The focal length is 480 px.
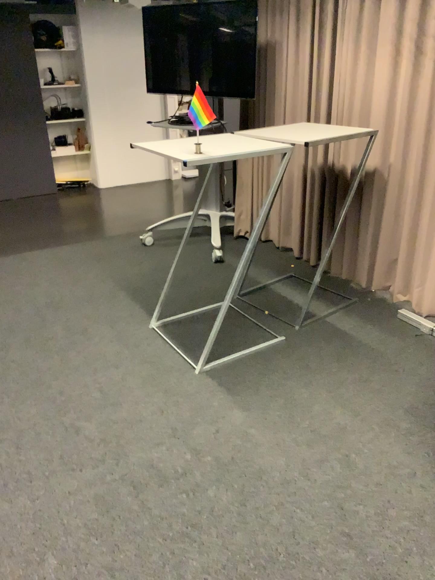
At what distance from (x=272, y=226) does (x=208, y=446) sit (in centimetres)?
240

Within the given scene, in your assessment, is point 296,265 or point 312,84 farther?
point 296,265

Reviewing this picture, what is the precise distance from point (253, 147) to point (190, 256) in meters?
1.84

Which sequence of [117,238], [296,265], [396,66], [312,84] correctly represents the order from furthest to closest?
1. [117,238]
2. [296,265]
3. [312,84]
4. [396,66]

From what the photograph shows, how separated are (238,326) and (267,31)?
7.47 feet

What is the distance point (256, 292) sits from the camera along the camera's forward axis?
336cm

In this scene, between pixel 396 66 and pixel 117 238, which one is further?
pixel 117 238

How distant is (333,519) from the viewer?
1688mm

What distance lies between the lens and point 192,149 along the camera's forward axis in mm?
2219

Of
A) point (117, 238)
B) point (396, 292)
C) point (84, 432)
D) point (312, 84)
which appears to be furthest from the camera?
point (117, 238)

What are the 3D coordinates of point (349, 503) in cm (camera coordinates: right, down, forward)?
(48, 79, 175)

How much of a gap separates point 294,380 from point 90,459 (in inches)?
41.3

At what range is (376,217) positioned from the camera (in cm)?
317

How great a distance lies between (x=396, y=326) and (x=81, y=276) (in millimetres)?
2279

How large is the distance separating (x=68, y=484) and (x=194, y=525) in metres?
0.53

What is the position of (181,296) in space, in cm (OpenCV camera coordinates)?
(-24, 9, 330)

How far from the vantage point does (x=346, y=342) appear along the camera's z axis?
2756mm

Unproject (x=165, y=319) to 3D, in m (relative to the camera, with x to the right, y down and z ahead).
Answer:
(-0.32, 0.22, 3.01)

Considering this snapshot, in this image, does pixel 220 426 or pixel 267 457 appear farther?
pixel 220 426

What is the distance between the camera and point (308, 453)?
1.98m

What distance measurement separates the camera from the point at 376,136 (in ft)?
9.86

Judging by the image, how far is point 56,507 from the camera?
5.79 feet

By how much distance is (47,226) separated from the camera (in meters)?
4.85
